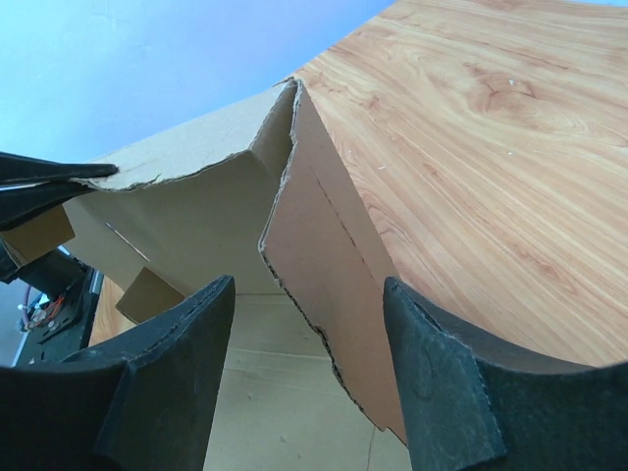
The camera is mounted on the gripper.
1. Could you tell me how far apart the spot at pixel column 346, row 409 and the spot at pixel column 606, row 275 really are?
About 18.5 cm
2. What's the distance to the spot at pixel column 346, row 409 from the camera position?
About 25.6 cm
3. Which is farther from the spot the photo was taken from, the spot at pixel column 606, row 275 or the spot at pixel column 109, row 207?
The spot at pixel column 109, row 207
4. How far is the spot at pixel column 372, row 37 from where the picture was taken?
About 66.2 cm
